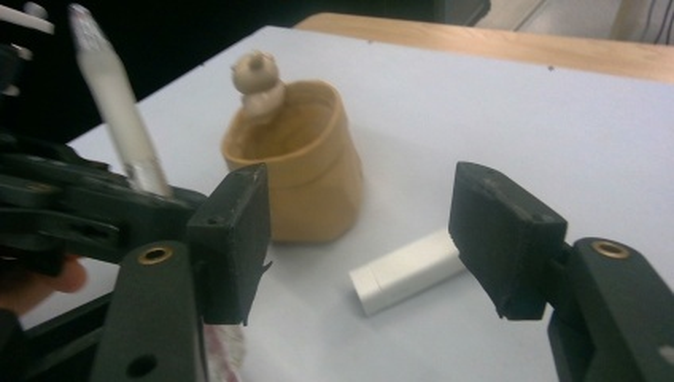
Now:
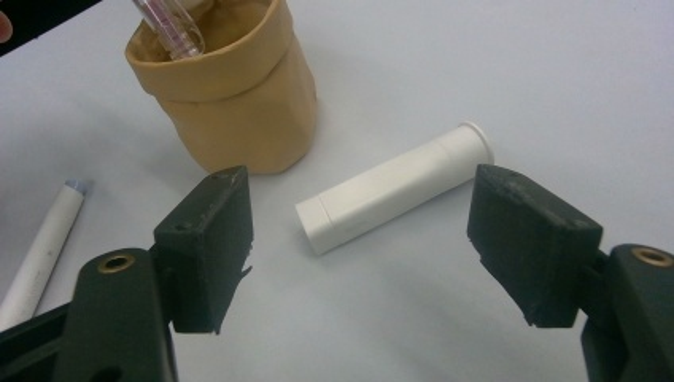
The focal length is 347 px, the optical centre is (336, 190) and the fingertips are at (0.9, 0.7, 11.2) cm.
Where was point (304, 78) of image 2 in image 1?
[354, 163]
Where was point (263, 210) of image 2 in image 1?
[317, 274]
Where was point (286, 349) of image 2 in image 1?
out of view
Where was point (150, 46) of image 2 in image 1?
[242, 146]
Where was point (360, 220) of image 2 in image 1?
[404, 286]
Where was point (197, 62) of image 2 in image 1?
[282, 163]
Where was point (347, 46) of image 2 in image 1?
[386, 128]
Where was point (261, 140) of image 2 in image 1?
[320, 216]
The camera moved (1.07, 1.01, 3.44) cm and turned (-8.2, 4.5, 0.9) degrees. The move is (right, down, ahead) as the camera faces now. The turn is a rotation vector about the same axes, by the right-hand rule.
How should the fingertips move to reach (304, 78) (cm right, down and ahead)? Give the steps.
Same point in image 1: (354, 163)
Lens distortion: small
Corrected for the turn = (354, 163) rotated by (8.2, -4.5, -0.9) degrees = (326, 112)
Parallax in y = 112 - 78 = 34 px
Pixels from centre = 112 - 190 = -78 px
Depth = (focal length * move down - pixels from centre * move ahead) / parallax = (347 * 1.01 - (-78) * 3.44) / 34 = (350.47 - (-268.32)) / 34 = 618.79 / 34 = 18.2 cm
Right of the camera = (x - centre x) * depth / focal length = (304 - 336) * 18.2 / 347 = -1.7 cm
Down from the camera = (y - centre y) * depth / focal length = (78 - 190) * 18.2 / 347 = -5.9 cm
Offset = (right, down, depth) - fingertips = (-1.7, -5.9, 18.2) - (0.9, 0.7, 11.2) = (-2.6, -6.6, 7.0) cm
Between the fingers? no
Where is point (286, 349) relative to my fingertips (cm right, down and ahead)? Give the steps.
Same point in image 1: out of view, so can't triangulate
Depth by eye ~ 13.6 cm
Right of the camera = (x - centre x) * depth / focal length = (286 - 336) * 13.6 / 347 = -2.0 cm
Down from the camera = (y - centre y) * depth / focal length = (349 - 190) * 13.6 / 347 = 6.2 cm
Offset = (right, down, depth) - fingertips = (-2.0, 6.2, 13.6) - (0.9, 0.7, 11.2) = (-2.9, 5.5, 2.4) cm
Between the fingers? no
